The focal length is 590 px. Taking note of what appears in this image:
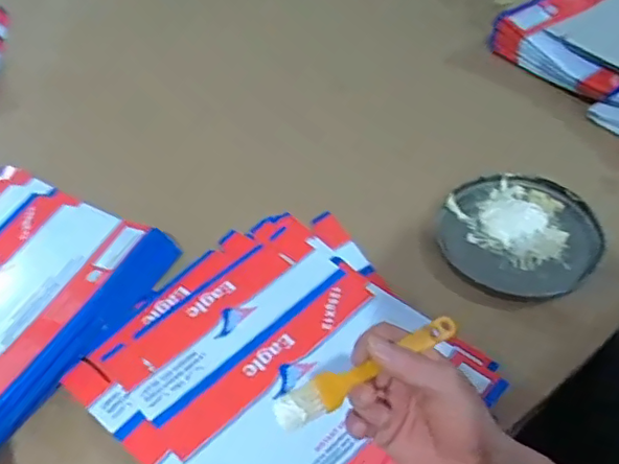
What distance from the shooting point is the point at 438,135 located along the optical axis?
34.44 inches

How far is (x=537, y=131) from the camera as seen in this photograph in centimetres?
76.9

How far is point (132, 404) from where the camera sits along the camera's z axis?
1.732 ft

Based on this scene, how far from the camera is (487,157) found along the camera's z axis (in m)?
0.857

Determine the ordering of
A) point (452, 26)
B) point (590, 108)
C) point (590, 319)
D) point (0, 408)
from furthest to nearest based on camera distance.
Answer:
point (452, 26) → point (590, 108) → point (590, 319) → point (0, 408)

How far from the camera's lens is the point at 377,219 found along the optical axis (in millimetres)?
1101

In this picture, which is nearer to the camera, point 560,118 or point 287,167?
point 560,118

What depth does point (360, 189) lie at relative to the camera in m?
1.068

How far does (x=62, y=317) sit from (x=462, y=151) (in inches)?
23.57

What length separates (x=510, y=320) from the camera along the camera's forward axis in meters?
0.584

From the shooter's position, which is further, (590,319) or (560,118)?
(560,118)

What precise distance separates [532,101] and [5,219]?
2.250 ft

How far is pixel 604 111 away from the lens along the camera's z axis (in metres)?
0.742

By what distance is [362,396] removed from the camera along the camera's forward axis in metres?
0.365

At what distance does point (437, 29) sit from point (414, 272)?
1.866ft

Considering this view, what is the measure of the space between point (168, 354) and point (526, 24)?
0.666m

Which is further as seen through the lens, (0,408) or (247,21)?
(247,21)

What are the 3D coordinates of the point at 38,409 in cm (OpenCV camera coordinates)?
(-24.6, 16.1, 53.1)

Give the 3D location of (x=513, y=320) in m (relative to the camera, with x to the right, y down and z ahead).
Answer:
(0.204, 0.088, 0.584)

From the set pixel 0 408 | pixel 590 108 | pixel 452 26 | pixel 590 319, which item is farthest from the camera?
pixel 452 26

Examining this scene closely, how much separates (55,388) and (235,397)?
0.555 feet

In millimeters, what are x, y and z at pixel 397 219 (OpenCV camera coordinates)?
(163, -22, 1077)

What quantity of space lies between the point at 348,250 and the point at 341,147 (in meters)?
0.403
